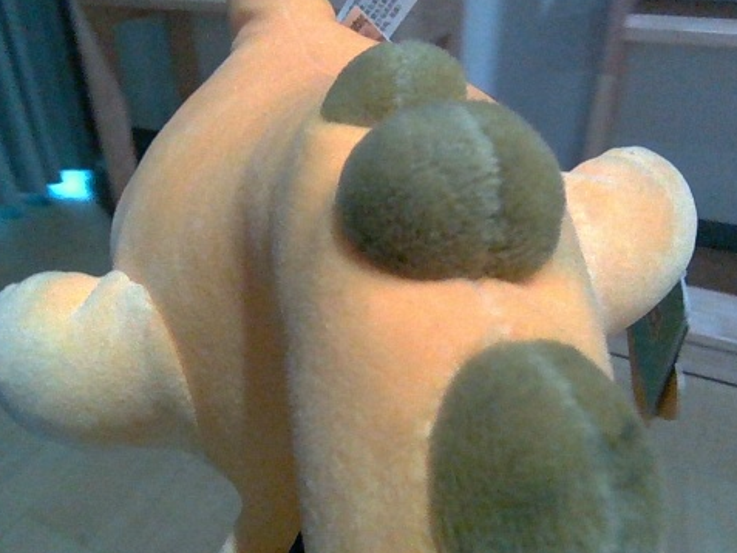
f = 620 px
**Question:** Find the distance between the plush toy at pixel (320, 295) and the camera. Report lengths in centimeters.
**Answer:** 6.9 cm

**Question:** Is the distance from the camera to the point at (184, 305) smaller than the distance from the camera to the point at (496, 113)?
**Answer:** Nope

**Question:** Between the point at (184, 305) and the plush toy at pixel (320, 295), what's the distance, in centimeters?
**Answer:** 6.8 cm

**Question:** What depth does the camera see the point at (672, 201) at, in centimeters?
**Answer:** 15.9 cm

